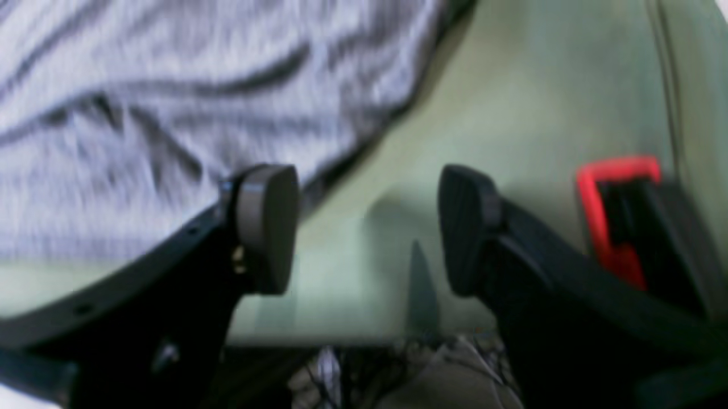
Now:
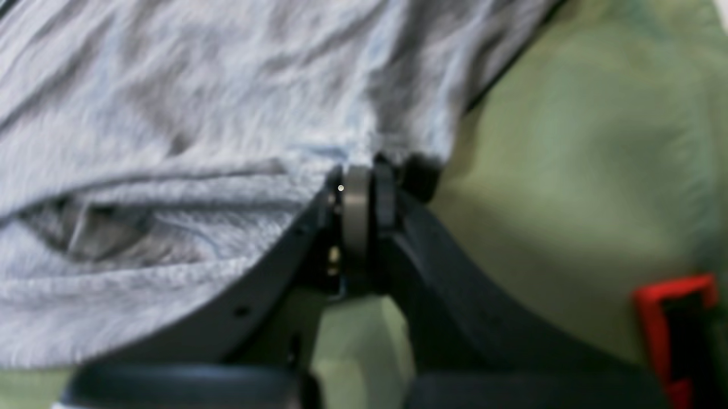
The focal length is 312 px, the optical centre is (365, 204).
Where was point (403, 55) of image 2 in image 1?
out of view
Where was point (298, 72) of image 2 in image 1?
out of view
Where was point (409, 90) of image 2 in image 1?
out of view
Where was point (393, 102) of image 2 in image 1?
out of view
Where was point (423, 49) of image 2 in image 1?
out of view
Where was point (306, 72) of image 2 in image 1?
out of view
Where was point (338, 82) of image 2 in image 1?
out of view
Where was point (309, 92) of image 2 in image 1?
out of view
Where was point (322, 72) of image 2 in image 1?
out of view
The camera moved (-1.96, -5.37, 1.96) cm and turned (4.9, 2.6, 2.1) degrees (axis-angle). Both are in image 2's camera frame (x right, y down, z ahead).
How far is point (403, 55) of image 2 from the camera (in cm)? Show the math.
Same point in image 1: out of view, so can't triangulate
Depth by eye: about 13.9 cm
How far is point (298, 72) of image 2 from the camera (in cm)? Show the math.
Same point in image 1: out of view, so can't triangulate
Depth by eye: about 14.8 cm
